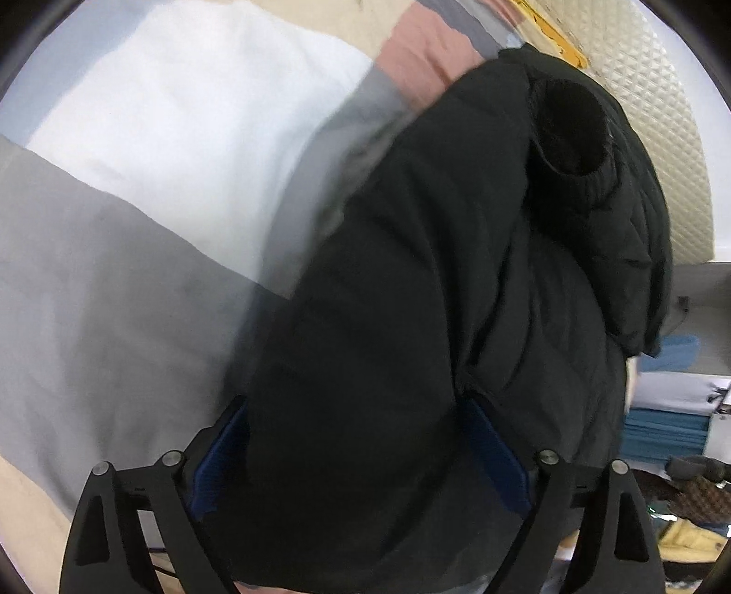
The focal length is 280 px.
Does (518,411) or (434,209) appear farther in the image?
(518,411)

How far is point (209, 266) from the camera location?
0.334 feet

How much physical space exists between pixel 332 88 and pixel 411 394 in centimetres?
16.6

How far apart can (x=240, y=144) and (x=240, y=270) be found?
0.061 metres

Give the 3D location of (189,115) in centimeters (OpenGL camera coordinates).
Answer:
(-8.4, 9.1, -9.7)

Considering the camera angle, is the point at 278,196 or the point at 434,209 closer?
the point at 434,209

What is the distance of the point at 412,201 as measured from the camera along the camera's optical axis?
3.68 inches

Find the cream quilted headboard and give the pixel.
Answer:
(656, 112)

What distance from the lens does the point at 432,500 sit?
0.079 metres

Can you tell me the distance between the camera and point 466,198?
100 millimetres

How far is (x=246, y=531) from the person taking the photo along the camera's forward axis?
62 mm

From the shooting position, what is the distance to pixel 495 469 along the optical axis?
7.3 centimetres

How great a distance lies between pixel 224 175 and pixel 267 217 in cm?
2.9

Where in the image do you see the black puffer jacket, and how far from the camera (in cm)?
[435, 320], 9.0 cm

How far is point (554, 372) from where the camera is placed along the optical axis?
14.0 cm

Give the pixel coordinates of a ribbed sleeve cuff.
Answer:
[569,131]

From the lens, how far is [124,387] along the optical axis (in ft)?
0.265

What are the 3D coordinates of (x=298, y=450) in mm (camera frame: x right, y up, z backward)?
(-21, -47, -77)

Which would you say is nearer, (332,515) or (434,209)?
(332,515)

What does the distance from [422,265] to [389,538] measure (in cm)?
9.3

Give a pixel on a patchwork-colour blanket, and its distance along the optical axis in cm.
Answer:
(135, 228), 8.7 cm
